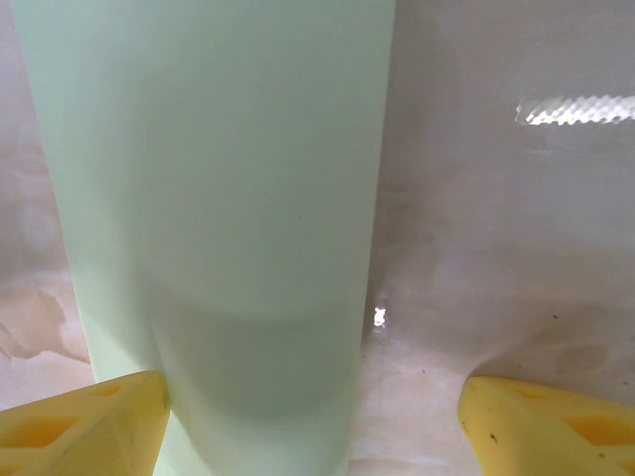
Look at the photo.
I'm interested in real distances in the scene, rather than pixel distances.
The straight-line distance between the point at x=68, y=366 and the point at x=378, y=387 is 0.096 m.
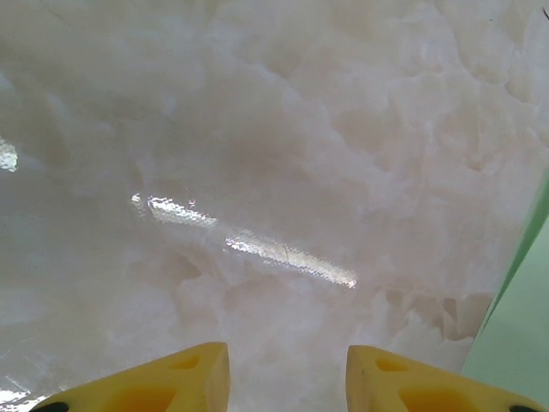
The straight-line distance between the point at x=335, y=260 and the point at x=475, y=368 is 0.111 m.
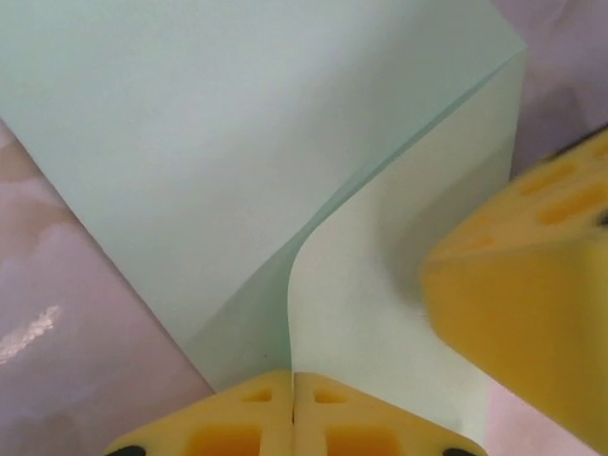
The straight-line distance between the point at x=397, y=66 and the point at x=254, y=324 is 0.062 m.
